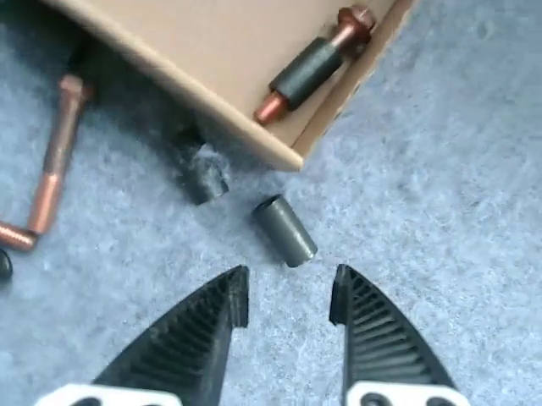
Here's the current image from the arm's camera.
distance from camera to the darker sleeve at column 201, row 178 = 175 millimeters
distance from camera to the grey sleeve at column 284, row 230 = 185 millimeters
distance from camera to the cardboard box at column 178, row 79 = 136 millimeters
distance from camera to point column 422, row 69 = 208 millimeters
distance from camera to point column 54, row 383 = 185 millimeters
distance from camera to point column 93, row 68 = 178 millimeters
dist the darker sleeve at column 201, row 178 to the cardboard box at column 178, row 79 = 51 millimeters
